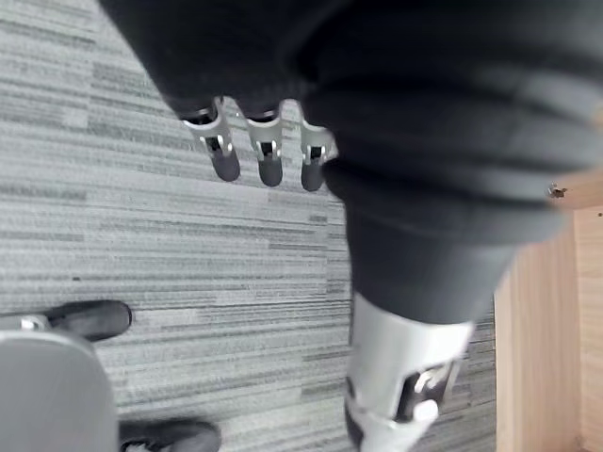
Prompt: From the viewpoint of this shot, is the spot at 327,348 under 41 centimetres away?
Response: No

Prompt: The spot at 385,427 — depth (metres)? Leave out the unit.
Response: 0.075

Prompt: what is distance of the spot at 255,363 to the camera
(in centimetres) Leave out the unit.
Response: 54.4

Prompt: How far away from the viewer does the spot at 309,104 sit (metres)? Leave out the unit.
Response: 0.058

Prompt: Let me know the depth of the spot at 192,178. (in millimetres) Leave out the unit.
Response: 522

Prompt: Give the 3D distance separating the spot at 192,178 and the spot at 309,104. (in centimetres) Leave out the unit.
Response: 51.7

